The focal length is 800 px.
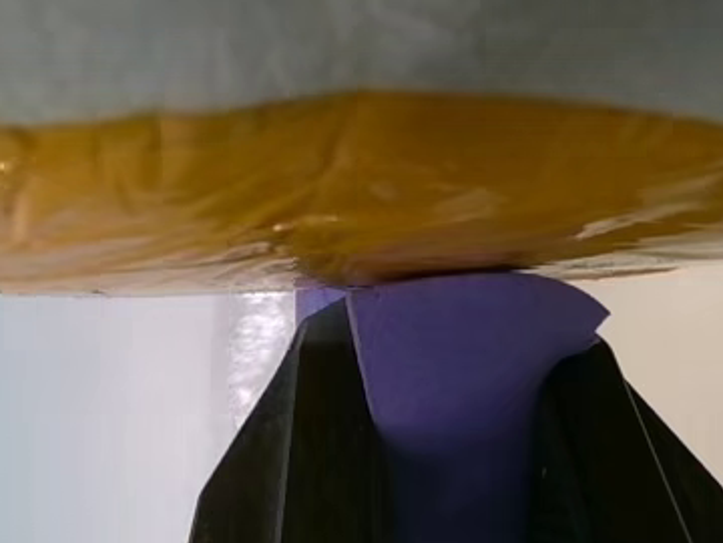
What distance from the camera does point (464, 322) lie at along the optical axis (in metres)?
0.070

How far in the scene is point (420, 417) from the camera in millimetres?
70

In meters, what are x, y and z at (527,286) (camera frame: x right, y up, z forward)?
(0.015, -0.001, 0.071)

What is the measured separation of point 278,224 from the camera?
2.38 inches

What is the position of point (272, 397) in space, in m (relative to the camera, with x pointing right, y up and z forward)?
(-0.008, -0.011, 0.071)

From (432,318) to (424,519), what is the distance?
19mm

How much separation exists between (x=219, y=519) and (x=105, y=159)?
1.17 inches

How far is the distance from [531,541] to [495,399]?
14mm

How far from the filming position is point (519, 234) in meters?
0.061

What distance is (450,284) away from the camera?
0.070 m

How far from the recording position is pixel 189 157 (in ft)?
0.174

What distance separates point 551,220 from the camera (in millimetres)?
60

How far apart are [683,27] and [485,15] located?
0.012m

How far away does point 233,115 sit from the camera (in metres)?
0.050

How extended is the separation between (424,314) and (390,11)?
0.102 ft

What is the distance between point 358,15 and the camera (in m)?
0.045

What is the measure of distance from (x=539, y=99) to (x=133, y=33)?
2.5 cm

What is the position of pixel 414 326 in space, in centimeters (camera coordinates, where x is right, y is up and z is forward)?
(0.5, -0.5, 6.9)
